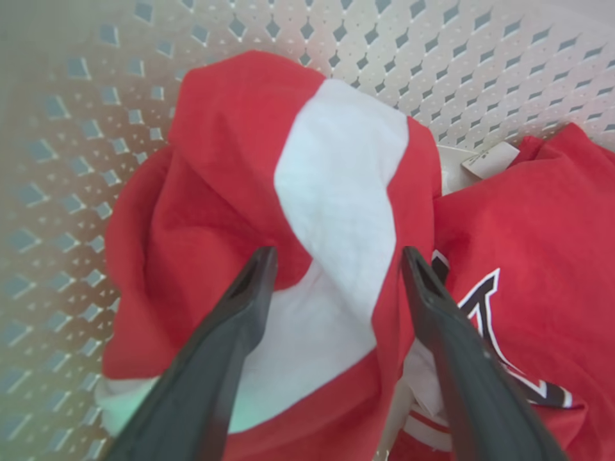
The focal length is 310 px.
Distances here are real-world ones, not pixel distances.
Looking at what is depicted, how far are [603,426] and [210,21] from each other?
219mm

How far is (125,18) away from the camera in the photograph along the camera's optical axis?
106 mm

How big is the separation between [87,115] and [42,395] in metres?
0.100

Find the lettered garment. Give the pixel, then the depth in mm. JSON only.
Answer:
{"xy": [553, 256], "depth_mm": 119}

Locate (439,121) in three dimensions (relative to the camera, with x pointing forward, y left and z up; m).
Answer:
(0.180, -0.080, 0.066)

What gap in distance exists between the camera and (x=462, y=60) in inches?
5.36

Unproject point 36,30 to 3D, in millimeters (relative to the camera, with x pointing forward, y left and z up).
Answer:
(88, 74, 55)

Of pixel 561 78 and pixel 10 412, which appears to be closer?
pixel 10 412

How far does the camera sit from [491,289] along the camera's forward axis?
0.119 meters

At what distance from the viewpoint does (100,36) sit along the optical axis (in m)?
0.104

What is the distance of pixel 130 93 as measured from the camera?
0.130m

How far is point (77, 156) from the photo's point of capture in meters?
0.118

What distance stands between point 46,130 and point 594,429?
22.3cm

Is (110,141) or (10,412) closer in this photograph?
(10,412)

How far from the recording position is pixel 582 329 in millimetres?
114

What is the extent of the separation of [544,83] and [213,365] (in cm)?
18.5

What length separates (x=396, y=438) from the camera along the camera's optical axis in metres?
0.151

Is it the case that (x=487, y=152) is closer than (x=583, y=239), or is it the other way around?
(x=583, y=239)
